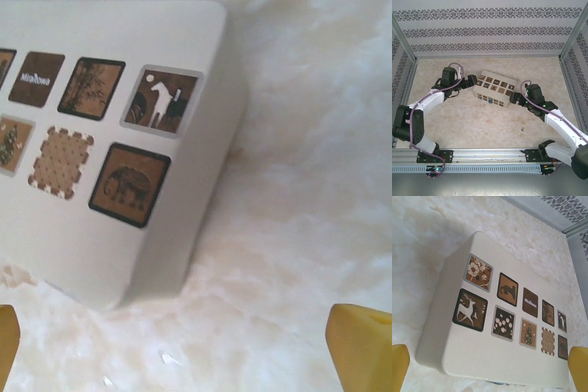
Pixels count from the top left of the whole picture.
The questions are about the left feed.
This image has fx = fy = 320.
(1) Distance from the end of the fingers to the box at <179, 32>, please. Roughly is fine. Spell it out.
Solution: One hundred fifty-three millimetres
